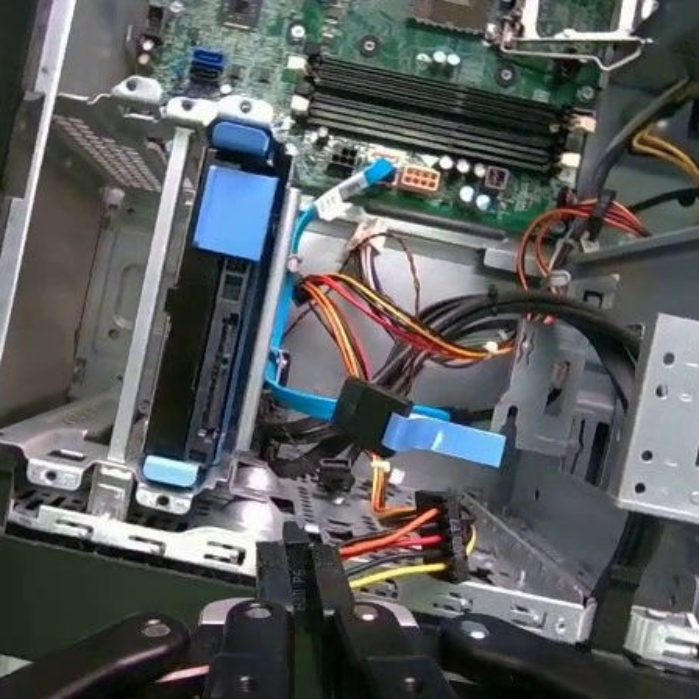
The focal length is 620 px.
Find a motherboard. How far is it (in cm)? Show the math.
Pixel: (373, 55)
Opposite edges: (137, 43), (594, 103)
Size in pixels = √((594 − 137)² + (103 − 43)²) = 461 px
True size ≈ 24.6 cm
Distance = focal length × true size ÷ size in pixels = 620 × 24.6 ÷ 461 = 33.1 cm
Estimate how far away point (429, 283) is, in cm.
34.1
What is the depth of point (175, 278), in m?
0.198
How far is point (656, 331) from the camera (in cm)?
18.4
